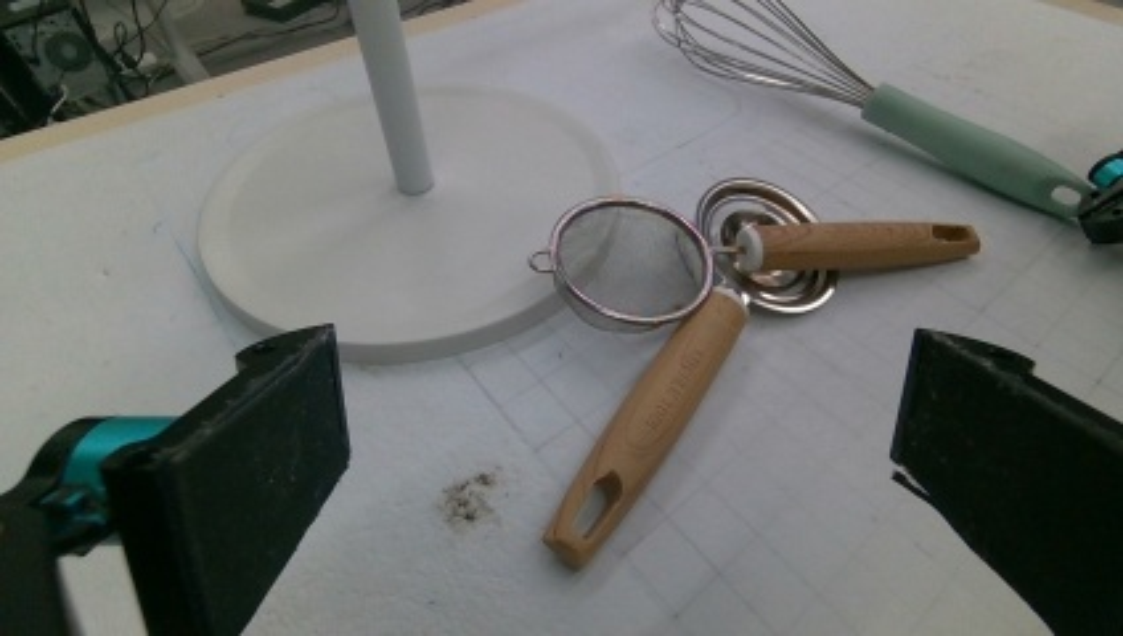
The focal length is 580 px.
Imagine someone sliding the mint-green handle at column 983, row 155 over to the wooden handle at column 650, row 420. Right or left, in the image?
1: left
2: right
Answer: 1
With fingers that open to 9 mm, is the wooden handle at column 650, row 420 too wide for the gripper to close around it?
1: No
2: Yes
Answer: 2
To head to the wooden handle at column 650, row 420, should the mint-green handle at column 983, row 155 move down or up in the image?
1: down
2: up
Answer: 1
